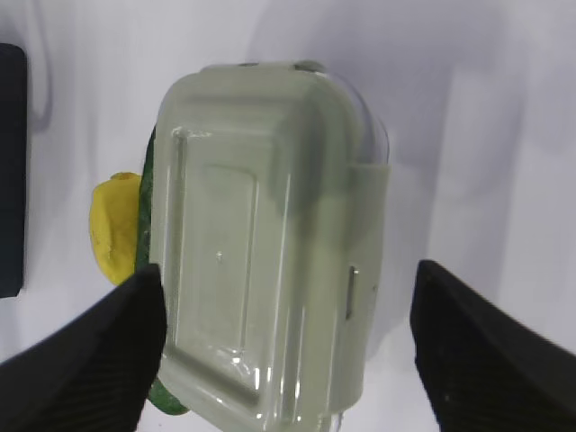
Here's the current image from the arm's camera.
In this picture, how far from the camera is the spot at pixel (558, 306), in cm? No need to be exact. ~16 centimetres
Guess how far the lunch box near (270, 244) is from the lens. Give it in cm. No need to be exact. ~16 centimetres
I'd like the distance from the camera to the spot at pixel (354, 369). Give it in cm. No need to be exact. ~16 centimetres
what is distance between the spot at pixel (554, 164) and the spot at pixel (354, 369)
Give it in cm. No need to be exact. ~10 centimetres
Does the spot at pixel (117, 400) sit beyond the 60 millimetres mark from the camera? yes
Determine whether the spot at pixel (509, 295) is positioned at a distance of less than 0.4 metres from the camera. yes
